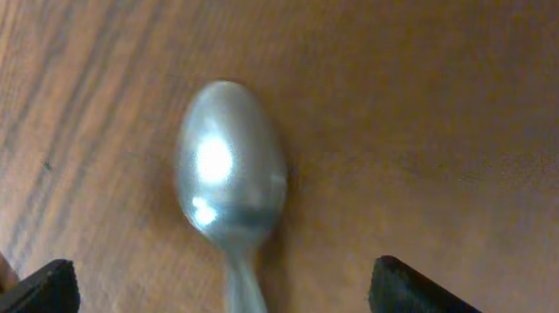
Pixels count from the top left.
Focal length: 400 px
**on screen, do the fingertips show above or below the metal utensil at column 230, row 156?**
Below

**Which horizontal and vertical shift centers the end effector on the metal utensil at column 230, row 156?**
Right: 2 mm and up: 17 mm

